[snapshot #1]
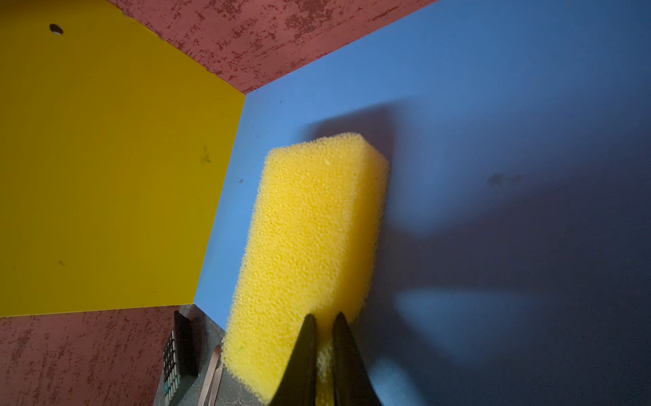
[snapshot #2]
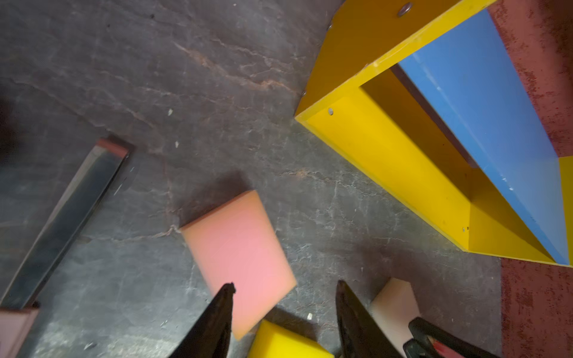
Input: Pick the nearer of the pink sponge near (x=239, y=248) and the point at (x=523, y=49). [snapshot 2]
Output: The pink sponge near (x=239, y=248).
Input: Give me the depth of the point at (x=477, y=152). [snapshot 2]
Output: 0.207 metres.
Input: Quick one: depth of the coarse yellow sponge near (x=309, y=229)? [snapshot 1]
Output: 0.101 metres.
